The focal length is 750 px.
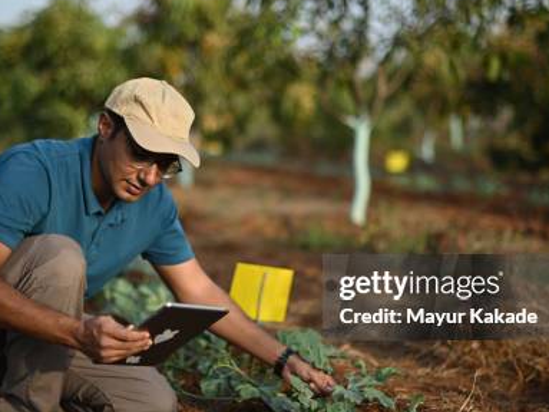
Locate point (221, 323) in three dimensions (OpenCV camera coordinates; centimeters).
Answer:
(-19, 42, 269)

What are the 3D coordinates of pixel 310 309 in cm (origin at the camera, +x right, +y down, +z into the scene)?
(23, 67, 491)

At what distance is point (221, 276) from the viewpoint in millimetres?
5735

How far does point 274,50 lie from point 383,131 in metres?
19.7

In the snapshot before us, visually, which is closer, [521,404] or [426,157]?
[521,404]

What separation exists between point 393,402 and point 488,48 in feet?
19.6

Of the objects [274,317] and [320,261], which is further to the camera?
[320,261]

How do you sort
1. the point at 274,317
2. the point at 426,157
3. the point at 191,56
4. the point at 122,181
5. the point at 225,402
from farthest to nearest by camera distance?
1. the point at 426,157
2. the point at 191,56
3. the point at 274,317
4. the point at 225,402
5. the point at 122,181

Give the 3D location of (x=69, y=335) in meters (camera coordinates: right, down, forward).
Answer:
(-0.59, 0.37, 2.14)

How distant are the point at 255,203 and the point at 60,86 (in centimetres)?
441

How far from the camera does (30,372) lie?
234 cm

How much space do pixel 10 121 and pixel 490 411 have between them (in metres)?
15.0

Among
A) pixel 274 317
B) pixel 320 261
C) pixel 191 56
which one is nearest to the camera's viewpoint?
pixel 274 317

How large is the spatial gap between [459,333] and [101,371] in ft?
5.86

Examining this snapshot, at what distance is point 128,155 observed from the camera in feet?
7.86

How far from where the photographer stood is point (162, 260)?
2.79 meters

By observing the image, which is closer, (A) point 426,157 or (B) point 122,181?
(B) point 122,181

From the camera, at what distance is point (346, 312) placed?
3.47m

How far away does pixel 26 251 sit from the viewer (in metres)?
2.32

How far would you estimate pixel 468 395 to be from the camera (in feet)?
10.4

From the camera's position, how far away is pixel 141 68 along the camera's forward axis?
13.2 meters

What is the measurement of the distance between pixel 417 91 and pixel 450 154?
770cm

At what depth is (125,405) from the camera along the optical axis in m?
2.61
